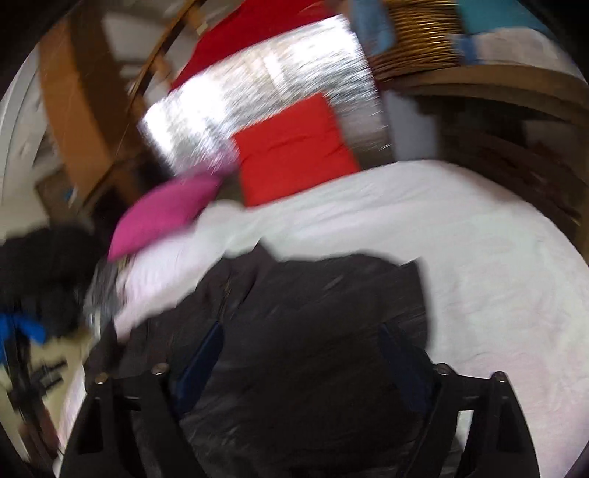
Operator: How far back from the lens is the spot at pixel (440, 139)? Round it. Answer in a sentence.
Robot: Along the camera's viewing axis, the spot at pixel (440, 139) is 29 inches out.
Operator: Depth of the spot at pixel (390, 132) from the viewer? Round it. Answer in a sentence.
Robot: Seen from the camera, the spot at pixel (390, 132) lies at a depth of 31 inches.
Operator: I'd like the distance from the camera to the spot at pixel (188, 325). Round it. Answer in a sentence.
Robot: Relative to the camera, the spot at pixel (188, 325) sits at a depth of 13 inches.
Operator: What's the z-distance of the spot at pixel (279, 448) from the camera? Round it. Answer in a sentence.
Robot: As far as I can tell, the spot at pixel (279, 448) is 6 inches from the camera.
